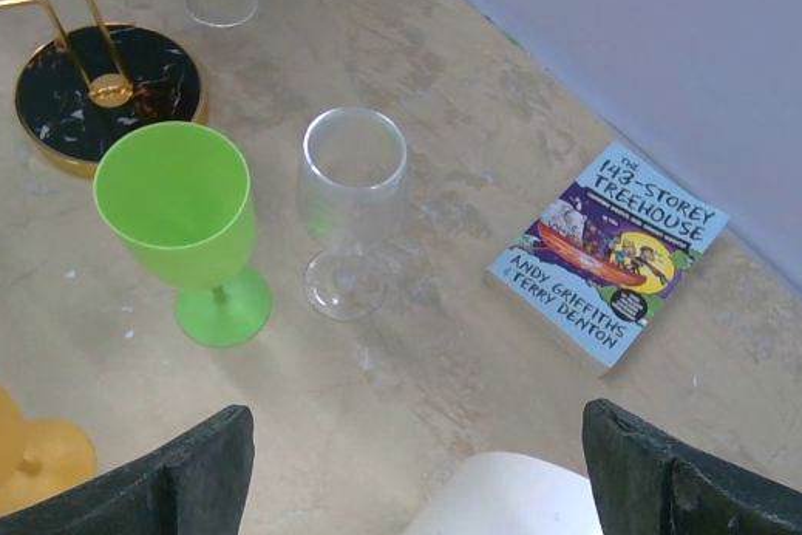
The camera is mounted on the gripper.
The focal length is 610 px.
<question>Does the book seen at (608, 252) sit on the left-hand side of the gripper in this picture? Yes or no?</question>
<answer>No</answer>
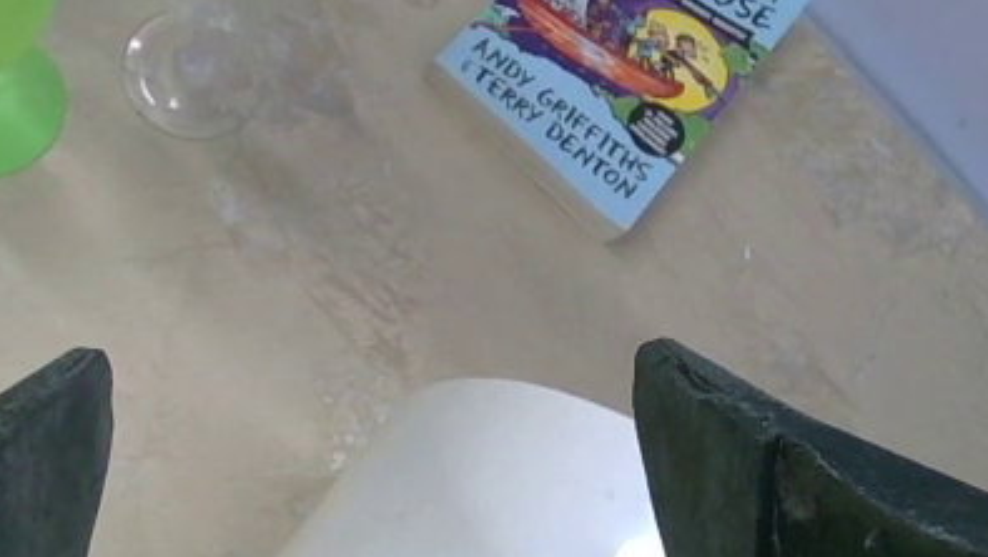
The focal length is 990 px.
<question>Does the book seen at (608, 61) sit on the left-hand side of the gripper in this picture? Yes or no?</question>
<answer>No</answer>
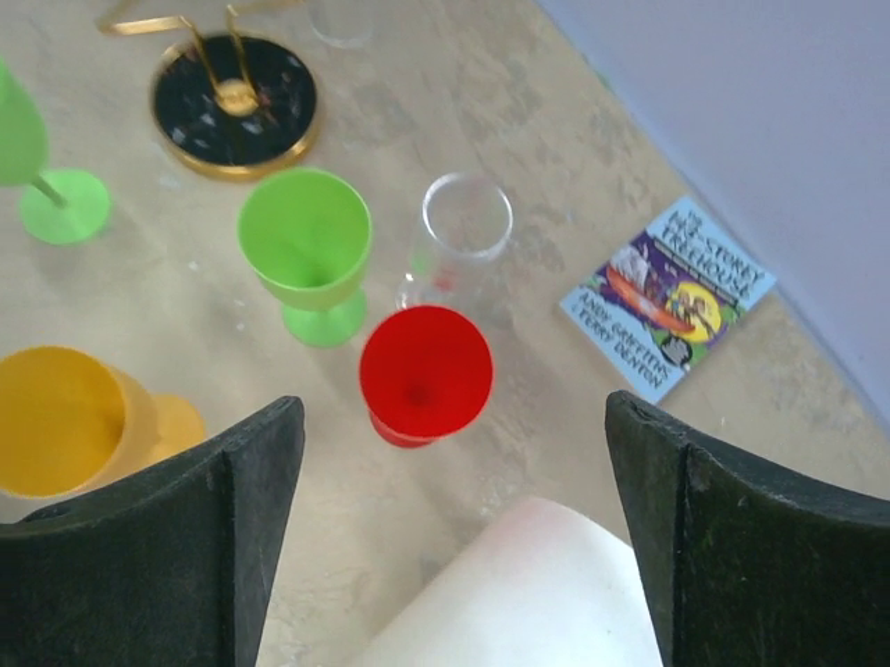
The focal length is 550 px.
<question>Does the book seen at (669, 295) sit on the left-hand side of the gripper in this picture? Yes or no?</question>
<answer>No</answer>
